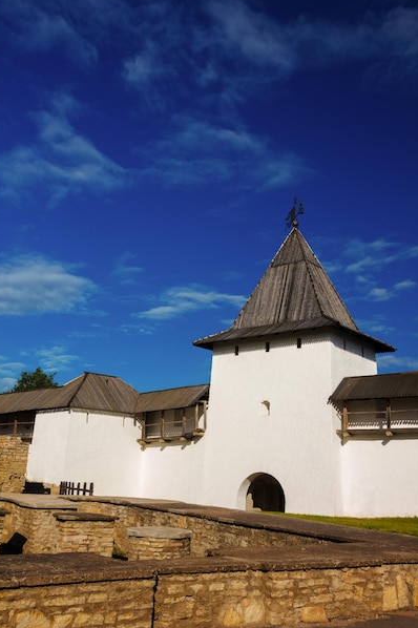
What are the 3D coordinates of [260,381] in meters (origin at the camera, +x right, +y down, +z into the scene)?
(2.01, 2.62, 21.69)

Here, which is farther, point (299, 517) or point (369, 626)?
point (299, 517)

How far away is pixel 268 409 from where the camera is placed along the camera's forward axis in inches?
843

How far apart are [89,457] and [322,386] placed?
1153cm

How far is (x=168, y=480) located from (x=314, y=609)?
2030cm

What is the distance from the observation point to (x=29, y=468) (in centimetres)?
2641

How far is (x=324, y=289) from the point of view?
23.5m

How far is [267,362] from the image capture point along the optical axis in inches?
858

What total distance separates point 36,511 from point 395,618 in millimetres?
9221

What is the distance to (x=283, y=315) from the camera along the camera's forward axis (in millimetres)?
22583

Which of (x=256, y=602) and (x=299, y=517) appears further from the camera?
(x=299, y=517)

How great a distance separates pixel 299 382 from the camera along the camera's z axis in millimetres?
20608

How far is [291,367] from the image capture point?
21.1 metres

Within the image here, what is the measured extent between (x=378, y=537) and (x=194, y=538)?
464 cm

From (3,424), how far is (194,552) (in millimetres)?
19944

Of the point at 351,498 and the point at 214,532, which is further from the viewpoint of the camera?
the point at 351,498

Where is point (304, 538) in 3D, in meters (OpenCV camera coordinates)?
(1.55, 3.66, 9.15)

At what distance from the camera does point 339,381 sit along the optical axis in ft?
66.7

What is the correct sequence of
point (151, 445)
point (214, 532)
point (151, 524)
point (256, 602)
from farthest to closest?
1. point (151, 445)
2. point (151, 524)
3. point (214, 532)
4. point (256, 602)

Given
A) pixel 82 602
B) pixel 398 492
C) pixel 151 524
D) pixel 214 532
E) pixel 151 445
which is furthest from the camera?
pixel 151 445

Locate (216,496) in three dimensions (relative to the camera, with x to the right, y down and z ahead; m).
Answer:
(0.31, 7.13, 21.93)

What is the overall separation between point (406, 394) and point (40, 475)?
54.5 feet

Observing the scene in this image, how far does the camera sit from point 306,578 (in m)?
5.45
